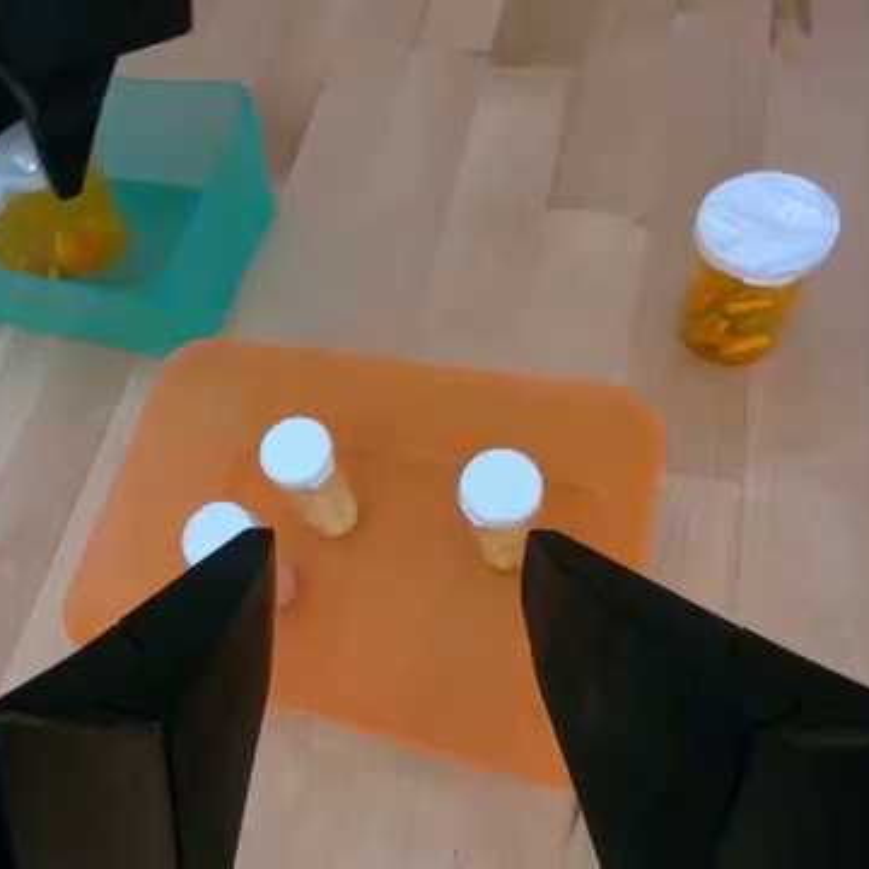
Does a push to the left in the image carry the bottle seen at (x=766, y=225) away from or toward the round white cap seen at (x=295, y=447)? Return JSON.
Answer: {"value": "toward"}
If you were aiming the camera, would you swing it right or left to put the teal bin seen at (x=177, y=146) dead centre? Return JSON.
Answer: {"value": "left"}
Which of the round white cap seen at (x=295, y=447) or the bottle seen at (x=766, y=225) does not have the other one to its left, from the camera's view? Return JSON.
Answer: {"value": "the round white cap"}
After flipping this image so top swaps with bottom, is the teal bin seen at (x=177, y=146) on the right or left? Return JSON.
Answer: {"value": "left"}
